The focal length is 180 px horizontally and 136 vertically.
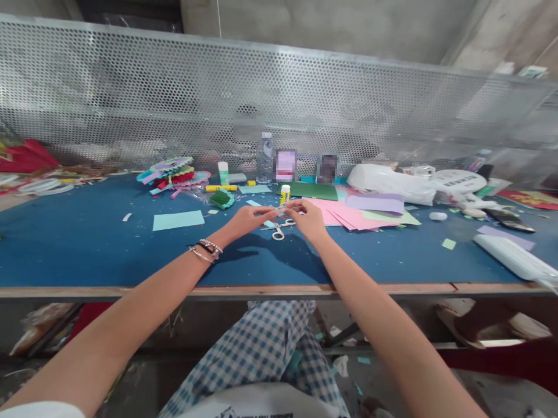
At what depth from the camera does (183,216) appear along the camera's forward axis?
46.9 cm

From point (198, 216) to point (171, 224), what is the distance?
0.066 m

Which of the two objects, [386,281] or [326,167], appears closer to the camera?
[386,281]

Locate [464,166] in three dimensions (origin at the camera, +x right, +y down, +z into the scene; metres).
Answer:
(0.753, -0.229, 0.739)

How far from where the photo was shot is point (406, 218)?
53.8 centimetres

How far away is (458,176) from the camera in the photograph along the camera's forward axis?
676mm

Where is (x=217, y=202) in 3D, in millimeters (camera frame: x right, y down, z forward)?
(-179, -26, 531)

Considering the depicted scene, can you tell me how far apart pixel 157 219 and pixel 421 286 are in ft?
1.934

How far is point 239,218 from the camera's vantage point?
1.125ft

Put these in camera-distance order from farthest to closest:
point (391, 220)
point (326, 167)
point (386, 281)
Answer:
point (326, 167) → point (391, 220) → point (386, 281)

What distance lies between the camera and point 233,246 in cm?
38.8

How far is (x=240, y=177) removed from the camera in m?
0.688

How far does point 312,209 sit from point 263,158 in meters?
0.440

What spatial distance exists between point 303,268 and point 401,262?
8.55 inches

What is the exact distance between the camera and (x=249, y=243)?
0.396 metres

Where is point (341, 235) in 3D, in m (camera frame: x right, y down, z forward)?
(0.152, 0.087, 0.443)

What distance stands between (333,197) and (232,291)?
0.492 meters

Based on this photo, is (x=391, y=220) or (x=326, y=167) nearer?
(x=391, y=220)

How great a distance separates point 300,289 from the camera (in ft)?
1.000

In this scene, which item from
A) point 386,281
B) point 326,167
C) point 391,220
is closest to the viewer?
point 386,281

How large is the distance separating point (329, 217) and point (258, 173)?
0.379m

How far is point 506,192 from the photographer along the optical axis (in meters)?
0.863
